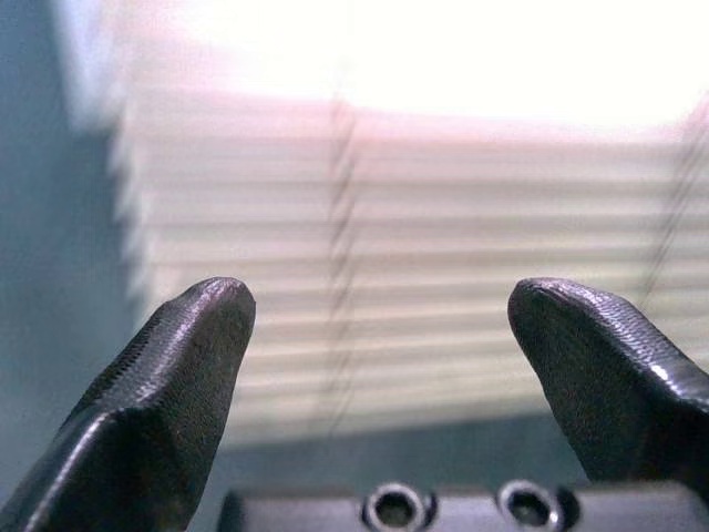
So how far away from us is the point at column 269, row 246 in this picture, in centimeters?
30.8
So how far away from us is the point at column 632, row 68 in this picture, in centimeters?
30.2
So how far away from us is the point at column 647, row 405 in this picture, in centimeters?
6.1
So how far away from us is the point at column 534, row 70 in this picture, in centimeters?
29.0
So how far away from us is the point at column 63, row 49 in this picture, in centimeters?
26.3
